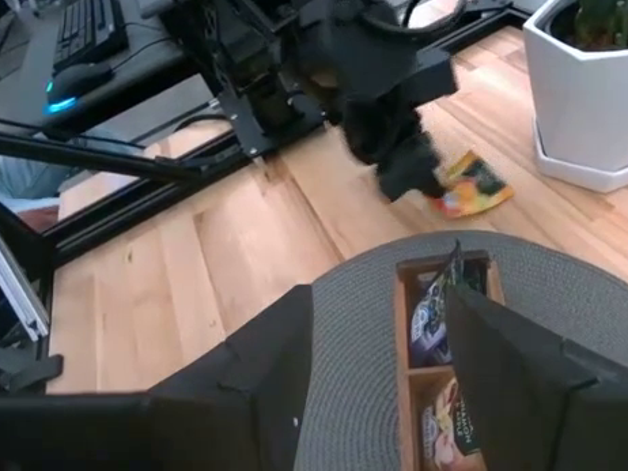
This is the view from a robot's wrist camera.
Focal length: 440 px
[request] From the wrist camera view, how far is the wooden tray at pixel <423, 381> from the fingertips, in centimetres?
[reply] 21.6
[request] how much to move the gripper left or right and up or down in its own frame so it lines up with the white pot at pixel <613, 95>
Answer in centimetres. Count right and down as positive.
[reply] [19.7, -3.3]
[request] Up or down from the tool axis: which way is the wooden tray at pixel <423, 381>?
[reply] down
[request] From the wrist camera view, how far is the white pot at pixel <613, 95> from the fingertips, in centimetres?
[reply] 32.4
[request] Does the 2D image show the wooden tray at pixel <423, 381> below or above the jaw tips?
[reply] below
